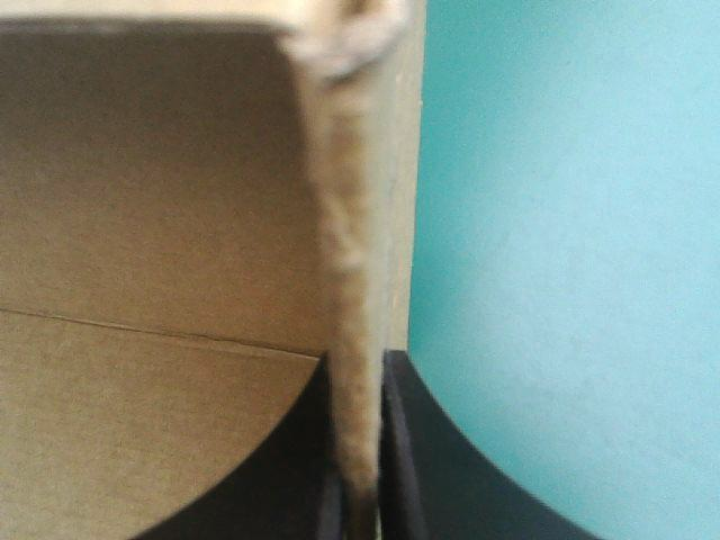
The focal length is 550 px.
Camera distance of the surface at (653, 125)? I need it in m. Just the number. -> 0.236
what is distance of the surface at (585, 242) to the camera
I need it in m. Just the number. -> 0.229
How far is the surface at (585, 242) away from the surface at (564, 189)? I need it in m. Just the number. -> 0.024
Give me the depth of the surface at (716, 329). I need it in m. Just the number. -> 0.209
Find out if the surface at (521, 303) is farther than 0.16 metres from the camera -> yes
